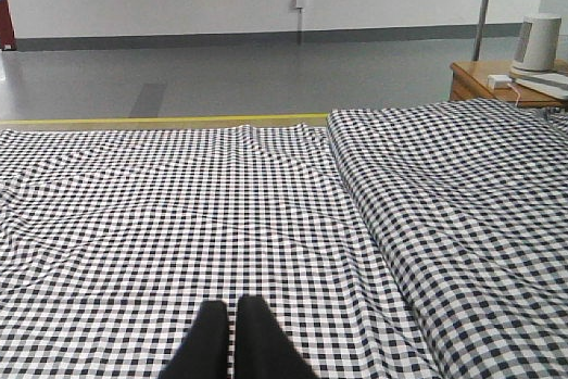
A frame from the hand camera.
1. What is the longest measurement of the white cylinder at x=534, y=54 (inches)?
Around 7.4 in, longest side.
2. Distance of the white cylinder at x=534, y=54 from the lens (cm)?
180.2 cm.
